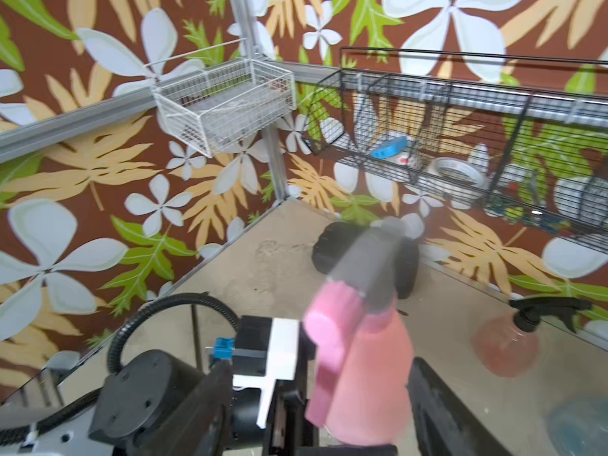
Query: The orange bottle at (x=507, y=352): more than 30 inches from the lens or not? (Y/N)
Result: N
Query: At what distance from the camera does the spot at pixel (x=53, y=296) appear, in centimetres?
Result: 55.4 centimetres
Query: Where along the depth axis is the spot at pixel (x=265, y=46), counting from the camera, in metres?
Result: 0.656 metres
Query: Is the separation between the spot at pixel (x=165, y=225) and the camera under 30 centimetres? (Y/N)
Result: N
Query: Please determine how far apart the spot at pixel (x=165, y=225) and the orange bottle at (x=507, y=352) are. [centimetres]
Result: 77.5 centimetres
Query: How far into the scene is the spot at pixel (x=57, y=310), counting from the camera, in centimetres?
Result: 56.8 centimetres
